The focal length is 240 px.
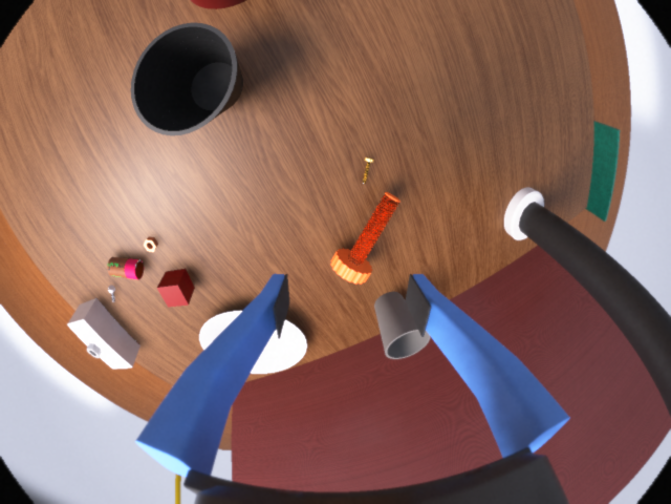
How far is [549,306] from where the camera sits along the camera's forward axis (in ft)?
1.40

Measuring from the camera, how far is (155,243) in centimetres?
24.1

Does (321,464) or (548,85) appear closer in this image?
(548,85)

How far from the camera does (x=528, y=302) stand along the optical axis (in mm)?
465

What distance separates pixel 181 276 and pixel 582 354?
756mm

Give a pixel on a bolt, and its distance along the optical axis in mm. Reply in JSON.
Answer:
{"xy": [365, 244], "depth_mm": 264}

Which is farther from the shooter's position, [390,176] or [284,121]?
[390,176]

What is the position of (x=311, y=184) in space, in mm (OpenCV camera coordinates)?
(-25, -71, 249)

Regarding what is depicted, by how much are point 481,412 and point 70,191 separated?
773mm

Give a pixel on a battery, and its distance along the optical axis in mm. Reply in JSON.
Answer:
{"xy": [126, 268], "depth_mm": 230}

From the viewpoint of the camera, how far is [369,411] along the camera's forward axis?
0.46 metres

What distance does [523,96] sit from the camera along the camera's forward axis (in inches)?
8.44

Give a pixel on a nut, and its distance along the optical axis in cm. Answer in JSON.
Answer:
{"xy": [149, 246], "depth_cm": 24.2}

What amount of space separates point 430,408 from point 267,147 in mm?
540

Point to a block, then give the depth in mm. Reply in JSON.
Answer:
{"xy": [176, 288], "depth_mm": 248}

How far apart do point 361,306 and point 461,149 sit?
26.2cm

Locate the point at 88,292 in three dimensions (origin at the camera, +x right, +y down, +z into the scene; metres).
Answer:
(-0.418, 0.068, 0.257)

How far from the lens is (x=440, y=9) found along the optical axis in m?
0.15

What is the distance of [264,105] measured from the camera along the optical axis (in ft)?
0.64

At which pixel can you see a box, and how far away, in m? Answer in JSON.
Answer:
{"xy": [104, 334], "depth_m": 0.259}

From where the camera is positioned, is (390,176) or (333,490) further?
(333,490)

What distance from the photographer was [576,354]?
1.021 ft

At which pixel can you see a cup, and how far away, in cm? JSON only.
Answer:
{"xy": [186, 79], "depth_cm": 14.9}
